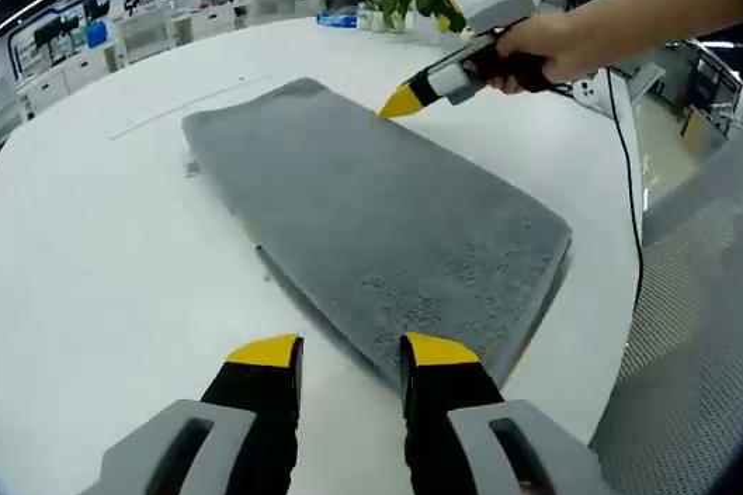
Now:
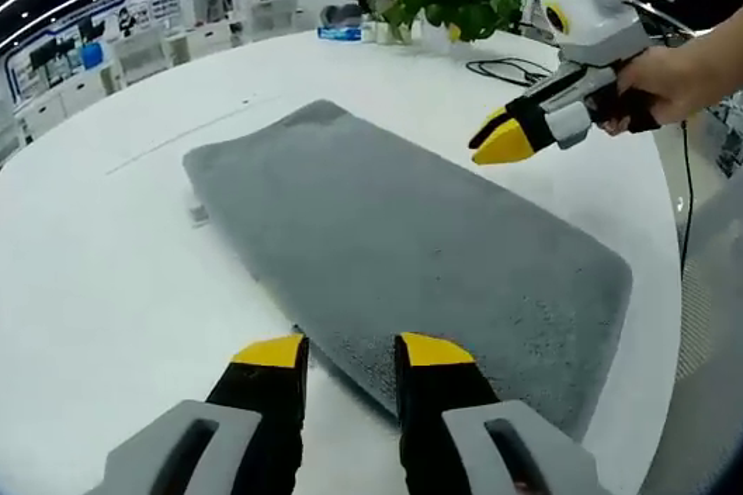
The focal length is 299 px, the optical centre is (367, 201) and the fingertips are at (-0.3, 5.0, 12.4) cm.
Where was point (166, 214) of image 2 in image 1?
[164, 170]
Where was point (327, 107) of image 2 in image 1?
[310, 83]
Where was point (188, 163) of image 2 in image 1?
[186, 127]
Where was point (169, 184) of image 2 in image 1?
[168, 148]
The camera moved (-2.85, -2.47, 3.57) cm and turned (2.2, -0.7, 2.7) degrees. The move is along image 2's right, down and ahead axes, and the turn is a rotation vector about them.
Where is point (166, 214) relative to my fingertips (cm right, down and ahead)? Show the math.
Match in image 1: (164, 170)
Lens distortion: too large to triangulate
Depth by eye ≈ 22.5 cm
Right of the camera ≈ -18.1 cm
Down from the camera ≈ 1.2 cm
Offset = (right, down, depth) − fingertips = (-18.1, 1.2, 22.5) − (-0.3, 5.0, 12.4) = (-17.8, -3.8, 10.1) cm
Is that point where the fingertips would close? no
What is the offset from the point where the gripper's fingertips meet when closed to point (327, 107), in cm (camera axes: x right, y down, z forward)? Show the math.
Match in image 1: (310, 83)
Lens distortion: too large to triangulate
Depth by eye ≈ 32.8 cm
Right of the camera ≈ -4.5 cm
Down from the camera ≈ -10.7 cm
Offset = (right, down, depth) − fingertips = (-4.5, -10.7, 32.8) − (-0.3, 5.0, 12.4) = (-4.2, -15.7, 20.4) cm
Is that point where the fingertips would close? no
